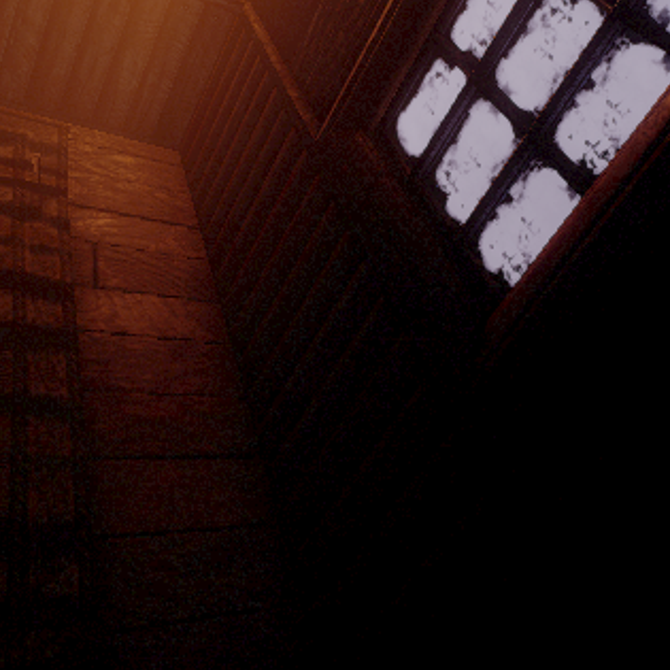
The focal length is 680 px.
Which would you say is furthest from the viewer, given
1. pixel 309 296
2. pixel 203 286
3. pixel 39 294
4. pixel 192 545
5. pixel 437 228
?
pixel 203 286

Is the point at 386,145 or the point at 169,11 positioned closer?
the point at 386,145

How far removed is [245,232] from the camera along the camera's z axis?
107 inches

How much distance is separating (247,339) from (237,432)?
357 millimetres

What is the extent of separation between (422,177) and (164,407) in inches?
44.8

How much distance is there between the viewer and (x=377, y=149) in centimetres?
199

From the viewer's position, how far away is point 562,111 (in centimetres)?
148

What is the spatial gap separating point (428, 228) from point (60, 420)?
3.96 ft

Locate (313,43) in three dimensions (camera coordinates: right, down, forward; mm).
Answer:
(-81, -1130, 2501)

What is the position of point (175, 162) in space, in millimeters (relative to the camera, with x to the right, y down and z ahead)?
(-805, -899, 3473)

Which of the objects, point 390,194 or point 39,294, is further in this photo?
point 39,294

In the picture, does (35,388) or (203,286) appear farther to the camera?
(203,286)

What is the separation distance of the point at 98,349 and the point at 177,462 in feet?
1.61

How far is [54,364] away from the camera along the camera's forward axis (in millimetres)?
2241

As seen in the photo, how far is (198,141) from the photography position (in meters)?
3.33

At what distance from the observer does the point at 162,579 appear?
196cm

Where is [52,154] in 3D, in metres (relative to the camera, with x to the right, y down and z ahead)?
(-1.23, -0.81, 3.02)

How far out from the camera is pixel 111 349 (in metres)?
2.42

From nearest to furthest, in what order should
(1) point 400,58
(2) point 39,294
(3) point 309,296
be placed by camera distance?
(1) point 400,58 → (3) point 309,296 → (2) point 39,294

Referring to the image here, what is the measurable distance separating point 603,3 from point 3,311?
6.48 ft

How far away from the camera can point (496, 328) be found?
1478 millimetres

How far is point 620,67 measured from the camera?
13988 millimetres

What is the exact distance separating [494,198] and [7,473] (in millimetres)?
1436
